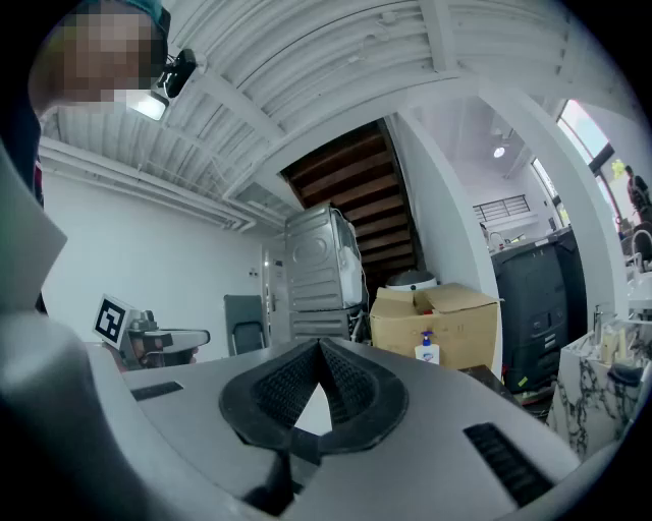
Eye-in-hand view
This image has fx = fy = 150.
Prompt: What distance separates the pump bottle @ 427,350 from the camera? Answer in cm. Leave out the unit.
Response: 47.1

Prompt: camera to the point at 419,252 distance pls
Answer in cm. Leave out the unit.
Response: 221.1

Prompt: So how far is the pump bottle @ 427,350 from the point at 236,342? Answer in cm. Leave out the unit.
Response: 217.2

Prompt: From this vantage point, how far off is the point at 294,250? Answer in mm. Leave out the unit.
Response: 1258

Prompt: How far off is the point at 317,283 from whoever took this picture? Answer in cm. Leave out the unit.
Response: 111.9

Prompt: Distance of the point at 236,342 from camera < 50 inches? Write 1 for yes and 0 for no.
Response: 0

